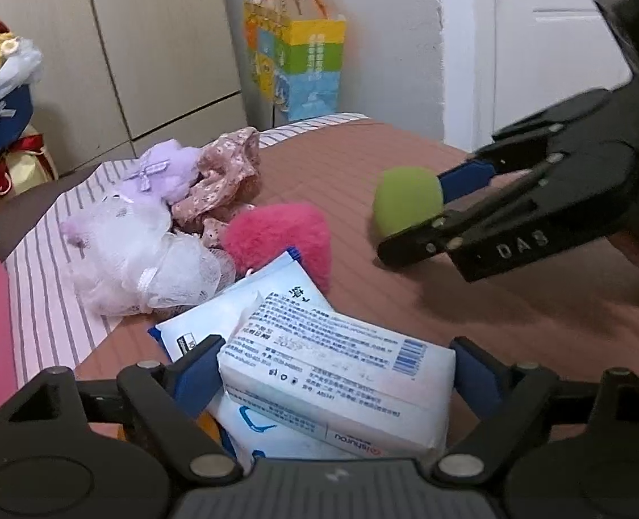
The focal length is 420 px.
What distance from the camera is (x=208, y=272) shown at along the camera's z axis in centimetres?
20.6

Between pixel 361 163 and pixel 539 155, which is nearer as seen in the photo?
pixel 539 155

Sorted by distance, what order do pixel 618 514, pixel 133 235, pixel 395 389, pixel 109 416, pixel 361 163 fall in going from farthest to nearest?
pixel 361 163 → pixel 133 235 → pixel 395 389 → pixel 109 416 → pixel 618 514

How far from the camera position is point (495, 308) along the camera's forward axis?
0.205 meters

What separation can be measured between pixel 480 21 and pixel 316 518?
0.745 meters

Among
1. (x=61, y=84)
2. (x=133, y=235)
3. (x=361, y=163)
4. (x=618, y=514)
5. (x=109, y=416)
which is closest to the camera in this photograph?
(x=618, y=514)

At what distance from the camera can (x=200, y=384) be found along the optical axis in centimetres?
12.4

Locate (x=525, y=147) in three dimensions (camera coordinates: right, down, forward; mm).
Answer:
(115, -63, 213)

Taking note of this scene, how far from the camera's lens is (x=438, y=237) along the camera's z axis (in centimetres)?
19.1

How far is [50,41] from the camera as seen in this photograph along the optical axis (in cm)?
68.4

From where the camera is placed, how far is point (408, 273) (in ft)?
0.772

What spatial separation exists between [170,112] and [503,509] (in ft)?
3.578

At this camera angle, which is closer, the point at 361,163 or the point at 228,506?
the point at 228,506

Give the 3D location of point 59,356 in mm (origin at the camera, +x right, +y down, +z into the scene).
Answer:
(-151, 58, 208)

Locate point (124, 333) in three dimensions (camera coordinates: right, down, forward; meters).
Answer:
(-0.110, 0.042, 0.220)

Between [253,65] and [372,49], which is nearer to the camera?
[372,49]

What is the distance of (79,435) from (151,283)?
13.8cm

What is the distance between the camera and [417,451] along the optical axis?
113mm

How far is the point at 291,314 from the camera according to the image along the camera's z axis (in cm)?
14.8

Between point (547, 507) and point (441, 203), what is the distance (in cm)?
20.4

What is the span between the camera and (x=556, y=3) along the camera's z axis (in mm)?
690

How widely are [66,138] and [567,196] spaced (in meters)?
0.981

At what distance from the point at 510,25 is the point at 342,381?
0.775 meters
